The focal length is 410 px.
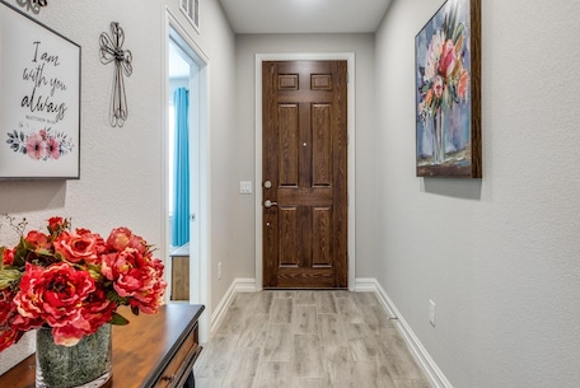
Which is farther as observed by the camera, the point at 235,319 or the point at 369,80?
the point at 369,80

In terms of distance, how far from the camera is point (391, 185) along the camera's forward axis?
10.9 ft

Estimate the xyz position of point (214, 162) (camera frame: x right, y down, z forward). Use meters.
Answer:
(-0.59, -0.25, 3.17)

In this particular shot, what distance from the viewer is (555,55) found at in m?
1.16

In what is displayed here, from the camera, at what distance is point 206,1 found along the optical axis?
2847mm

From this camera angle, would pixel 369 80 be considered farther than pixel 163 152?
Yes

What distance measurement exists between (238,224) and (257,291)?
69 cm

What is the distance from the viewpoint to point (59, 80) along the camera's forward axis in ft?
3.70

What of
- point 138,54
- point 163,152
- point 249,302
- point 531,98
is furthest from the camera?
point 249,302

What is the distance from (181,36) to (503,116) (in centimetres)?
175

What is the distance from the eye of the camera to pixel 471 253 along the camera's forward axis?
180 centimetres

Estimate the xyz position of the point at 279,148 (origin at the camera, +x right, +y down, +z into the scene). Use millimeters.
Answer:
(-107, -469, 4074)

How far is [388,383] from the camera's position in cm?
235

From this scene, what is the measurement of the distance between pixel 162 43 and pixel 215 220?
5.11ft

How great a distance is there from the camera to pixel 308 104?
404 centimetres

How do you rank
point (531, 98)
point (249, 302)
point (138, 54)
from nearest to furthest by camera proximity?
point (531, 98) → point (138, 54) → point (249, 302)

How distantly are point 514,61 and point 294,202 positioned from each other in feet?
9.42

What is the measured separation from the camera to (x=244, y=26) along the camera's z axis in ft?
12.5

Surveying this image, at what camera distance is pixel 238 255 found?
163 inches

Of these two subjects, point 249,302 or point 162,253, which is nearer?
point 162,253

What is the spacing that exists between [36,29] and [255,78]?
314 centimetres

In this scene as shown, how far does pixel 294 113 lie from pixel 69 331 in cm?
349

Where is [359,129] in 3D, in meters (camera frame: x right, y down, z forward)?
(0.70, -0.66, 4.05)
